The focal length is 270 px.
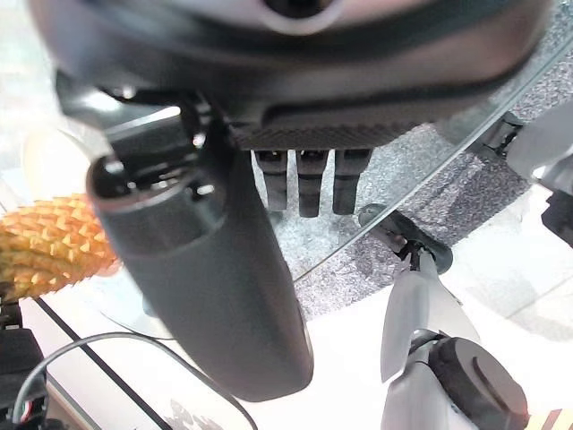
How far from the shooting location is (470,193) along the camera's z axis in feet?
2.030

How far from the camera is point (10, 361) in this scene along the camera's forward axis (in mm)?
200

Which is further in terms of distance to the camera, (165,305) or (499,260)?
(499,260)

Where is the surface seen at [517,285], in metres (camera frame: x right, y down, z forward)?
(0.562, 0.149, 0.643)

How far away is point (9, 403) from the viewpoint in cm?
18.8

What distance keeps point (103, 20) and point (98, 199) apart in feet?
0.104

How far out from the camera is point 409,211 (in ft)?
2.234

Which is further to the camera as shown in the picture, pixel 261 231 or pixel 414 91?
pixel 261 231

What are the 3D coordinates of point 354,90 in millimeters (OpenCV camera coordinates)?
(14, -25, 52)

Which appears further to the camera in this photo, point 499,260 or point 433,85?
point 499,260

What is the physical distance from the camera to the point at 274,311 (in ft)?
0.262

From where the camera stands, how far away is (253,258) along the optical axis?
0.228ft

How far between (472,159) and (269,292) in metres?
0.687

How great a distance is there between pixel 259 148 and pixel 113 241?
4.2 cm

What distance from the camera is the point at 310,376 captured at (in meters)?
0.106

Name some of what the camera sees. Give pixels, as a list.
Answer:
- pineapple (49, 246)

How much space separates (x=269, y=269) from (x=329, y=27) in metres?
0.056

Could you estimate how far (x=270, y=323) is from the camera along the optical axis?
81 mm
